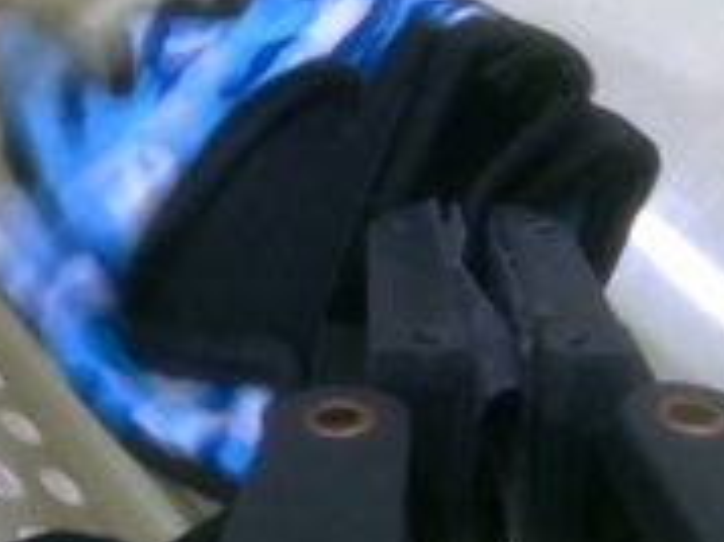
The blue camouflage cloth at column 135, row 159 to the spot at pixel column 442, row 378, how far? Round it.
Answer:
10 cm
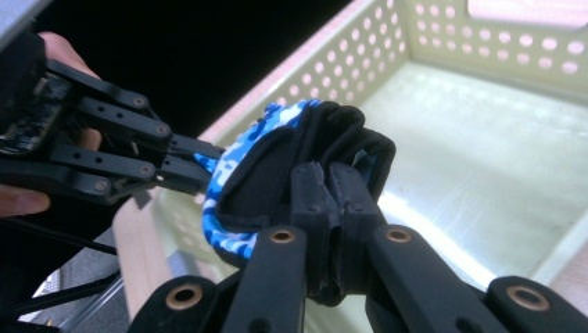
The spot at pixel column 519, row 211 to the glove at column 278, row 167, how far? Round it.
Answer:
16 cm
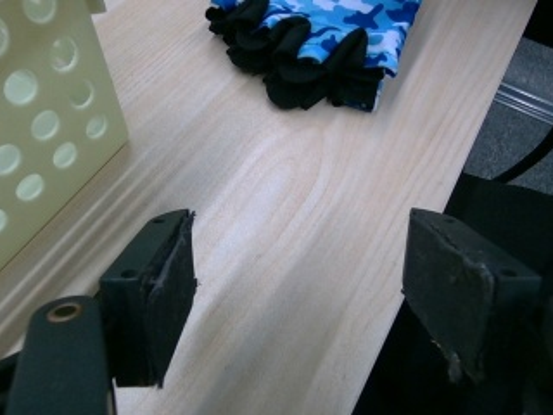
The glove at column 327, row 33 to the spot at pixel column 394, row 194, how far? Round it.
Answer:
8 cm
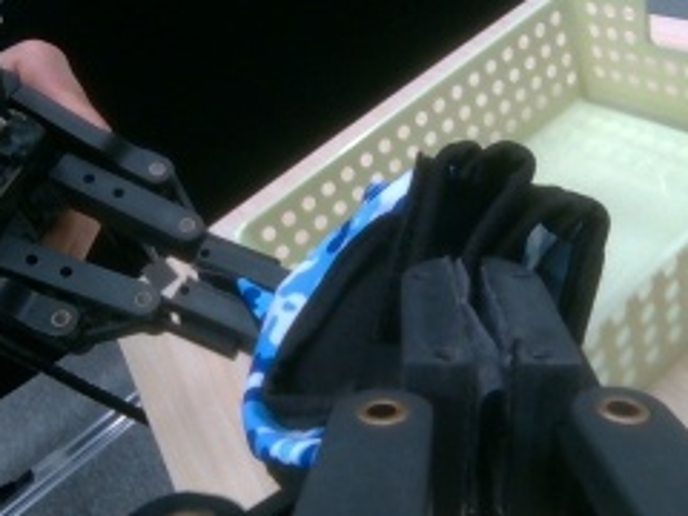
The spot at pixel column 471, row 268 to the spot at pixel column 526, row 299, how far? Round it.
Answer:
2 cm
